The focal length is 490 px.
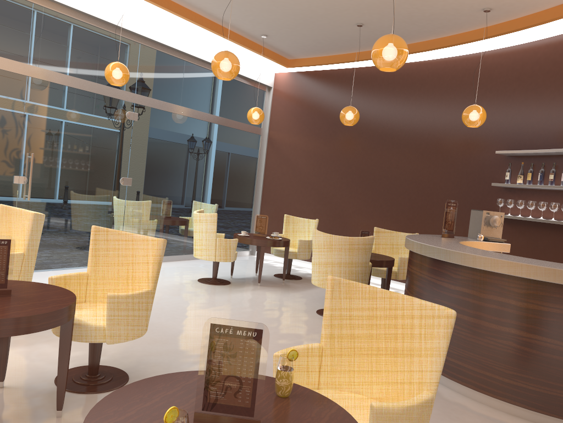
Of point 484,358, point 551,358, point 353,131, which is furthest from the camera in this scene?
point 353,131

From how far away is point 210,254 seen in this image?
6.72 meters

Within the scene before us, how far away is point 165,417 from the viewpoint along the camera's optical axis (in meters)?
1.22

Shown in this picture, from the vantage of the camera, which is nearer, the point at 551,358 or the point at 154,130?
the point at 551,358

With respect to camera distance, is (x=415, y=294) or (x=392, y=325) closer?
(x=392, y=325)

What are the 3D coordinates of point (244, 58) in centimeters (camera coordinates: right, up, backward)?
(-70, 289, -923)

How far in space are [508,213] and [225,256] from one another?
392 cm

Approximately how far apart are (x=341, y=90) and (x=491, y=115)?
115 inches

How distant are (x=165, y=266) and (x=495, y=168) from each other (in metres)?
5.24

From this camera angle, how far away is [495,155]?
7.03 metres

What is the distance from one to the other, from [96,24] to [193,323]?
14.7ft

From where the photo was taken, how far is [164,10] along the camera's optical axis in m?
7.23

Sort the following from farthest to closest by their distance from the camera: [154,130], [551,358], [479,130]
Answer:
[154,130] → [479,130] → [551,358]

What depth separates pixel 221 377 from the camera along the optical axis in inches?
59.7

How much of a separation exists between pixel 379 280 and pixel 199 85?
463 cm

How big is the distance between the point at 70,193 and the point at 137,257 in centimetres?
368

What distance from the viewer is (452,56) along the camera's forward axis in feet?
26.0

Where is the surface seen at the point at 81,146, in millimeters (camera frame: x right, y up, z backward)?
(-2787, 901, -6798)

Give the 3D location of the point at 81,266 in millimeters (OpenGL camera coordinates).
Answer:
(-2873, -794, -7009)

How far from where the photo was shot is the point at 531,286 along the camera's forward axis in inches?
135

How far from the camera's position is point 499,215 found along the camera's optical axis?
18.3 feet

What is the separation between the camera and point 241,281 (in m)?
7.30

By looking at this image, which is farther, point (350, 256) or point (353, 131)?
point (353, 131)
